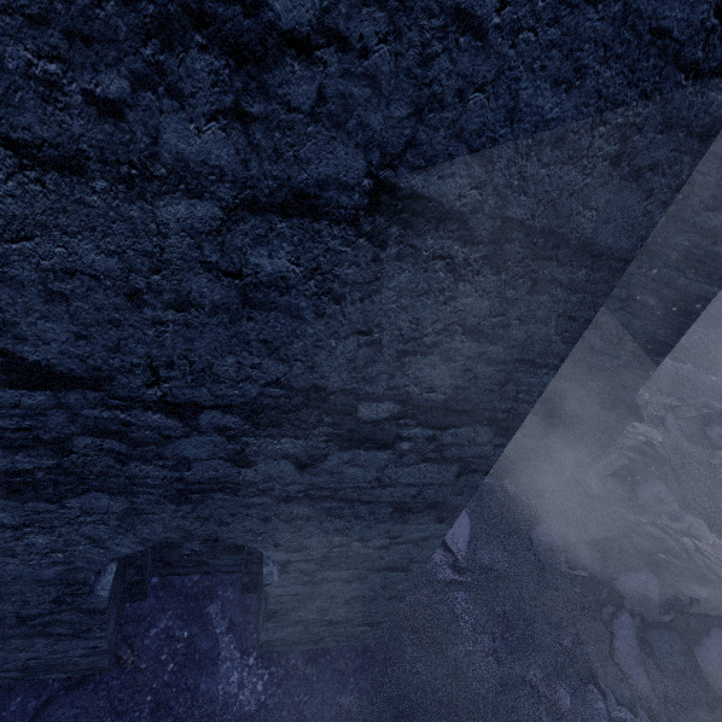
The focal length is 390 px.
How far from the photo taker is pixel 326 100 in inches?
45.1

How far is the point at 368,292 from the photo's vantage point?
5.10 feet

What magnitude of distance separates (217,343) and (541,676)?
4.67 m

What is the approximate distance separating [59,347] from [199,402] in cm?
55

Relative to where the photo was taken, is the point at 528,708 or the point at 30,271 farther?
the point at 528,708

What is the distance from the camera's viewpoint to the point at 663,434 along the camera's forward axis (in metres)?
8.50

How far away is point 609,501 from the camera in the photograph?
608cm

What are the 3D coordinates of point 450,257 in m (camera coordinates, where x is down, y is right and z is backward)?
(-0.41, 0.36, -1.53)

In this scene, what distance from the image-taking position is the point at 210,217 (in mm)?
1277

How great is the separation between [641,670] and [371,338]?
513cm

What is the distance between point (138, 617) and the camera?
11.8 feet

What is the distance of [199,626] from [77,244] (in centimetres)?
382

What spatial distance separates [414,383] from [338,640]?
128 inches

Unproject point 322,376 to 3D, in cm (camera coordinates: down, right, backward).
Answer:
(7, -17, -177)

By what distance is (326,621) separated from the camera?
3446 mm

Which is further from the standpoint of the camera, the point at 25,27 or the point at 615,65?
the point at 615,65

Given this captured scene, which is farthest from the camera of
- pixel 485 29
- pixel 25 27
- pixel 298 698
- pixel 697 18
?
pixel 298 698

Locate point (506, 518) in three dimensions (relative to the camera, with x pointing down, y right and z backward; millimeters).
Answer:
(2132, 1970, -5255)

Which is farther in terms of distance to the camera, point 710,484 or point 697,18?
point 710,484

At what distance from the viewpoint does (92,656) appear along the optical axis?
3008 mm

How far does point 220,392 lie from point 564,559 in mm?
5254

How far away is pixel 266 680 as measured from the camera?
3485 mm

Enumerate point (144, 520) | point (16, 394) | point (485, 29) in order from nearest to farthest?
point (485, 29)
point (16, 394)
point (144, 520)
